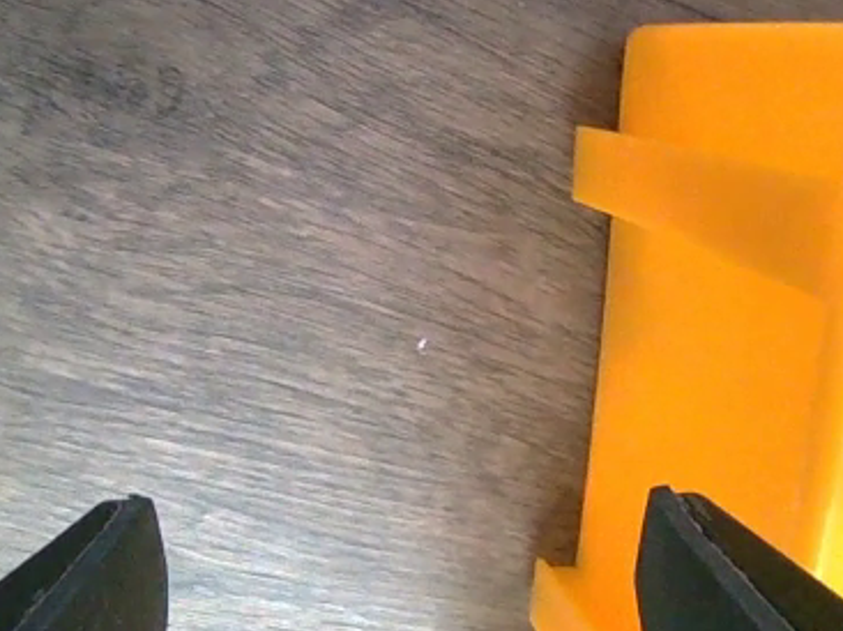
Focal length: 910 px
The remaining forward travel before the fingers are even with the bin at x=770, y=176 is 3.3 cm.
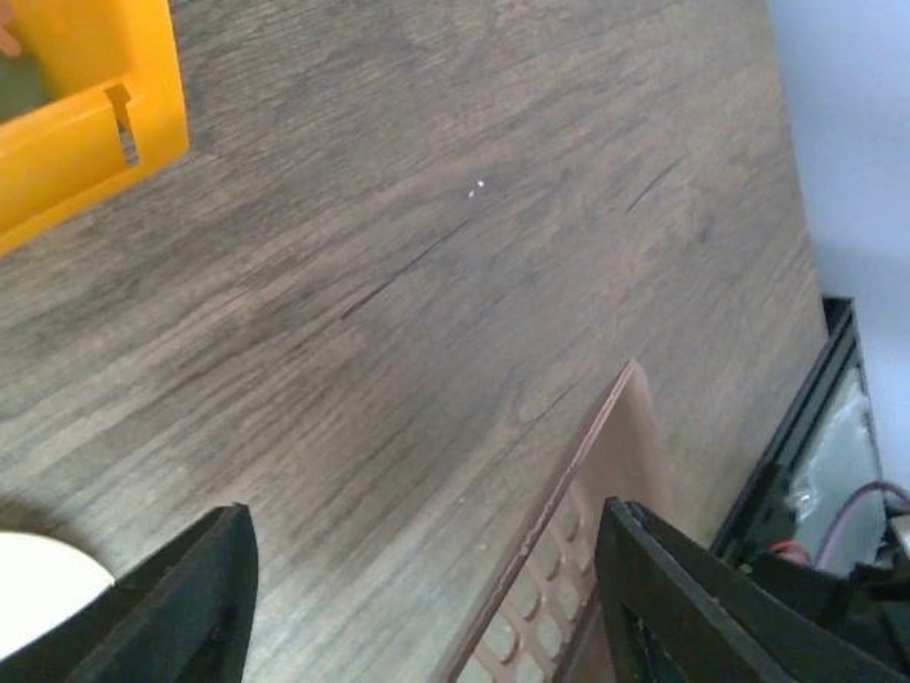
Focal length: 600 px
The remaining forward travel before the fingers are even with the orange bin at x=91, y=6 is 6.8 cm.
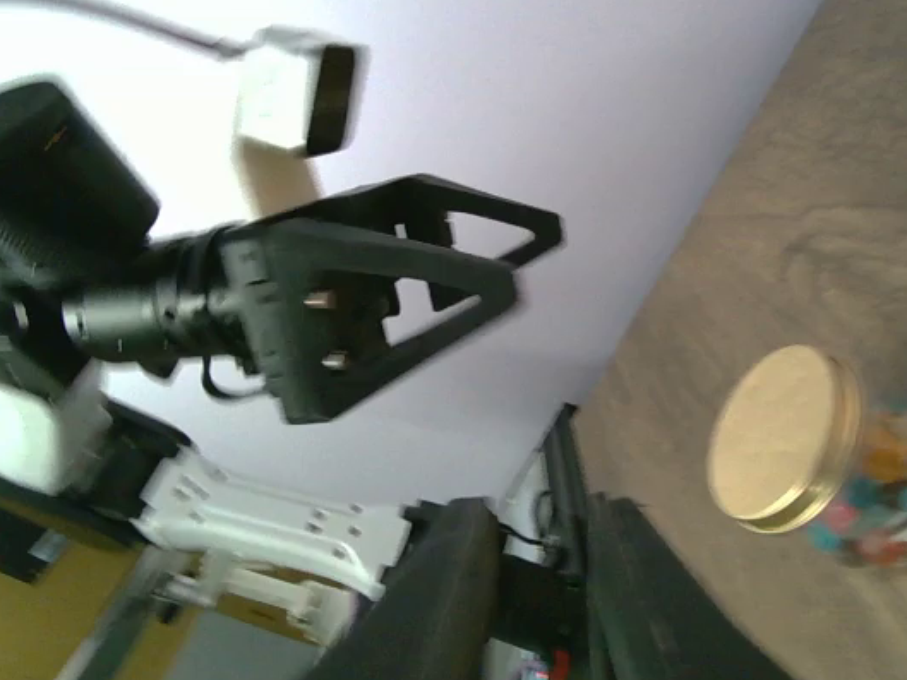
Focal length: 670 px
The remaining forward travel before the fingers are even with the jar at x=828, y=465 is 13.5 cm.
